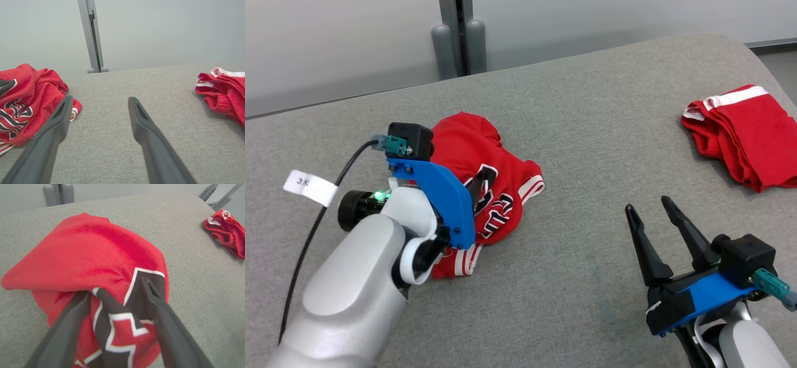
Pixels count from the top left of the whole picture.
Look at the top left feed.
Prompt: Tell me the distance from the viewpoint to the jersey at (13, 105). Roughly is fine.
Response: 19 centimeters

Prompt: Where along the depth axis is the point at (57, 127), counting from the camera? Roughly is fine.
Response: 7 centimeters

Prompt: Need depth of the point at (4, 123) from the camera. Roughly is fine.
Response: 17 centimeters

